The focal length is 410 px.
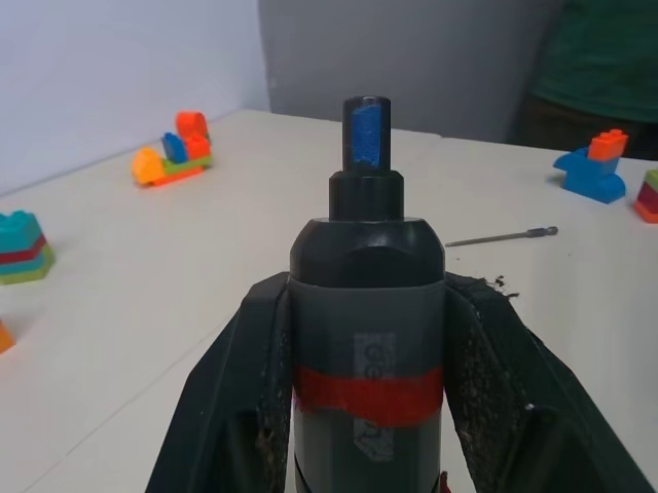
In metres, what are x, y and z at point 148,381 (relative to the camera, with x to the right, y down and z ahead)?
(-0.103, 0.076, 0.229)

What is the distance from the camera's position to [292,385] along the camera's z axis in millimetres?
85

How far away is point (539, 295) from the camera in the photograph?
0.892 ft

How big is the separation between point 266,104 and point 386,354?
2.685 ft

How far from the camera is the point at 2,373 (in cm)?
23.8

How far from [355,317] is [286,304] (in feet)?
0.051

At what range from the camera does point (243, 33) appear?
721 mm

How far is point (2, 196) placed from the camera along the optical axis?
18.71 inches

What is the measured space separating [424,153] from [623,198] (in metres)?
0.222

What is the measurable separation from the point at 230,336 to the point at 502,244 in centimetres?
29.8

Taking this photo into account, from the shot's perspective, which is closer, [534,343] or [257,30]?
[534,343]

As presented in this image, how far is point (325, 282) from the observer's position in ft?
0.255

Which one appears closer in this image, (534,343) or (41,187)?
(534,343)

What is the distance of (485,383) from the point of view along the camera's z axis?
6.7cm

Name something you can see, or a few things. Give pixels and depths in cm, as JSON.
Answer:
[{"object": "electric screwdriver", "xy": [367, 340], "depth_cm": 7.6}]

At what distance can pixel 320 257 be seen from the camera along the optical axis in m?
0.078

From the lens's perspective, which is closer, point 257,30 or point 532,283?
point 532,283

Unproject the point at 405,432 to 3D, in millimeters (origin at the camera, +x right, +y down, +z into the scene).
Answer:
(15, 36, 80)
